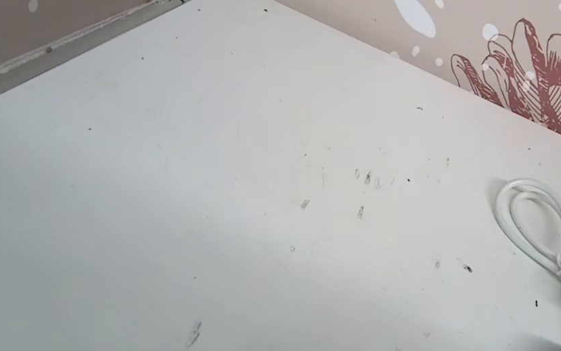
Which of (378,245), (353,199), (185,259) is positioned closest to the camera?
(185,259)

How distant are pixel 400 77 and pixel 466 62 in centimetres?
9.6

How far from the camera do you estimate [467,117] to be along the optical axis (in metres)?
0.453

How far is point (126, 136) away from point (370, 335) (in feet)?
0.652

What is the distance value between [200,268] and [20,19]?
11.34 inches

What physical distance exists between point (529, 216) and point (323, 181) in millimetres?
184

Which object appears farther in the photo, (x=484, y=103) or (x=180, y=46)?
(x=484, y=103)

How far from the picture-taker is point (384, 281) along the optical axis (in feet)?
0.946

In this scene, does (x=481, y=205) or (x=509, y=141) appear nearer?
(x=481, y=205)

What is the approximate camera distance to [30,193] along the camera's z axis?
0.959 feet

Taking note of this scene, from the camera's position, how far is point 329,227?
1.025 ft

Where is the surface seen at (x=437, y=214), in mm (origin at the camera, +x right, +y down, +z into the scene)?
(121, 29, 338)

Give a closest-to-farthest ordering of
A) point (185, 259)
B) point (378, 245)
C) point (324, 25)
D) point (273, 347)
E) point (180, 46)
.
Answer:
point (273, 347) < point (185, 259) < point (378, 245) < point (180, 46) < point (324, 25)

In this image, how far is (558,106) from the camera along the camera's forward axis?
487mm

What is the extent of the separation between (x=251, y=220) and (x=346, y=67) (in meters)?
0.226

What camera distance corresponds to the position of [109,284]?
261mm

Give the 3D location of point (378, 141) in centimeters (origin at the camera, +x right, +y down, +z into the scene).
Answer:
(8.7, -2.8, 39.2)

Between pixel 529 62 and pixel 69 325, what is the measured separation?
1.578 ft

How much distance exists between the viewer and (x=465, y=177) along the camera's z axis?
0.379m

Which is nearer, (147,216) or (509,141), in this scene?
(147,216)

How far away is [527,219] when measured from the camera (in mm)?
356

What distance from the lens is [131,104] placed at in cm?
36.0

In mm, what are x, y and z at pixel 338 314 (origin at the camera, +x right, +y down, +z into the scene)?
(35, 73, 267)
